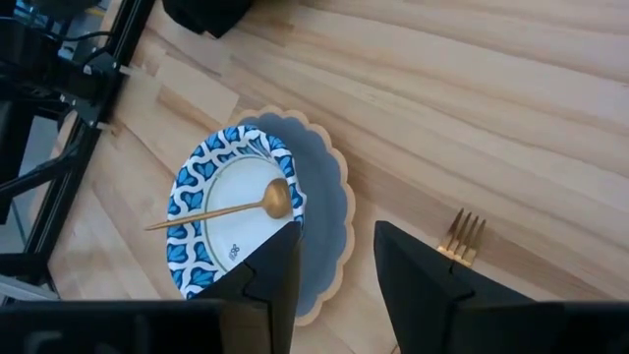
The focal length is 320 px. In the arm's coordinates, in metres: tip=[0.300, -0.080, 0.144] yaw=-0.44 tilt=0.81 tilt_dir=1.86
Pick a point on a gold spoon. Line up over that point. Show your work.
Gold spoon: pixel (236, 208)
Going straight down, the gripper lands at: (446, 244)
Offset right in the image ~ -0.202 m
Offset up in the image ~ 0.037 m
Image right, in the arm's axes = (cos(yaw), sin(yaw)) = (cos(-0.44), sin(-0.44)) = (0.905, -0.426)
Image up, in the arm's axes = (-sin(yaw), cos(yaw)) = (0.426, 0.905)
Move = offset right * image right + offset up * image up = -0.202 * (0.905, -0.426) + 0.037 * (0.426, 0.905) = (-0.167, 0.120) m
New position = tip + move = (0.300, -0.080) + (-0.167, 0.120) = (0.133, 0.040) m
Length of the move = sqrt((-0.167)**2 + 0.120**2) = 0.206 m
Lined up to begin with (within 0.02 m)? 0.206 >= 0.02, so no
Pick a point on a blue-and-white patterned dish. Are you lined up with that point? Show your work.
Blue-and-white patterned dish: pixel (201, 182)
Going straight down, the gripper lands at: (446, 244)
Offset right in the image ~ -0.245 m
Offset up in the image ~ 0.068 m
Image right, in the arm's axes = (cos(yaw), sin(yaw)) = (cos(-0.44), sin(-0.44)) = (0.905, -0.426)
Image up, in the arm's axes = (-sin(yaw), cos(yaw)) = (0.426, 0.905)
Move = offset right * image right + offset up * image up = -0.245 * (0.905, -0.426) + 0.068 * (0.426, 0.905) = (-0.193, 0.166) m
New position = tip + move = (0.300, -0.080) + (-0.193, 0.166) = (0.107, 0.086) m
Length of the move = sqrt((-0.193)**2 + 0.166**2) = 0.255 m
Lined up (within 0.02 m)? 0.255 >= 0.02, so no
